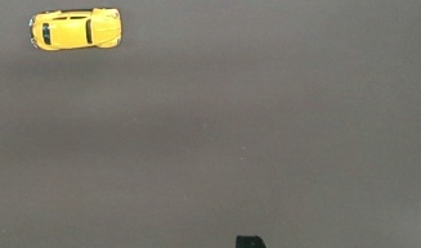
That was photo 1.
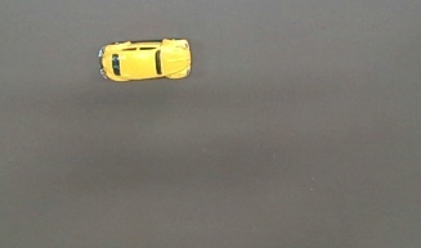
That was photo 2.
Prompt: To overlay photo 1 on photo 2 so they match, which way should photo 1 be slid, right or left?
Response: right

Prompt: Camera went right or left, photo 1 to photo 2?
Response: left

